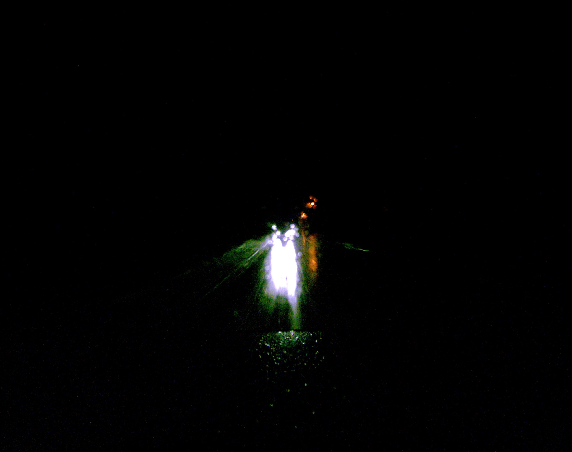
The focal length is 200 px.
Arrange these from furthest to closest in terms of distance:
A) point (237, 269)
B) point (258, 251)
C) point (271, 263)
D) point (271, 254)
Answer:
point (258, 251) > point (271, 254) > point (271, 263) > point (237, 269)

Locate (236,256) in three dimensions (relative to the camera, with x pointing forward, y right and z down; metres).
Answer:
(11.02, -2.79, 1.52)

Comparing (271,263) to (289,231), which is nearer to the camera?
(271,263)

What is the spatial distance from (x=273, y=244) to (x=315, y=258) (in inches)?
348

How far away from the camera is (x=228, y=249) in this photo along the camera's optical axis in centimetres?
1427

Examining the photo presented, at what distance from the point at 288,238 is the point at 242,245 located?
12.4m

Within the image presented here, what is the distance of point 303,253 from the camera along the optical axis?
12186mm

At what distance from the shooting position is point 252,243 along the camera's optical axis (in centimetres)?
1846

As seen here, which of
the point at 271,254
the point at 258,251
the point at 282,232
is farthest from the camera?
the point at 282,232

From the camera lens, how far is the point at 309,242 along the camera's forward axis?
2076cm

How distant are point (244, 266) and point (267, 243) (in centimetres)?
1043

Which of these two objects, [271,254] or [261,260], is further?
[271,254]

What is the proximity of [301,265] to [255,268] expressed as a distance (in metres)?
1.99

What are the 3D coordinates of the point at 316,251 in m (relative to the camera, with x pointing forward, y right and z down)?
(13.30, 1.94, 1.54)

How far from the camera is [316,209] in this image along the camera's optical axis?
2028 inches

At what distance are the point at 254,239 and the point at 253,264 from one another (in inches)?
532

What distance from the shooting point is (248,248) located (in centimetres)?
1525

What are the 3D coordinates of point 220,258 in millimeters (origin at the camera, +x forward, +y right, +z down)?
(9925, -3300, 1510)

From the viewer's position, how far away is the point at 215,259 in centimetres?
953

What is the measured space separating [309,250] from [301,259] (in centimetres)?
386

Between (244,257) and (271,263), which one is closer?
(271,263)

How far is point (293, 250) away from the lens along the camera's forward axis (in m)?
14.1

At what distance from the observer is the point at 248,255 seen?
37.4 ft
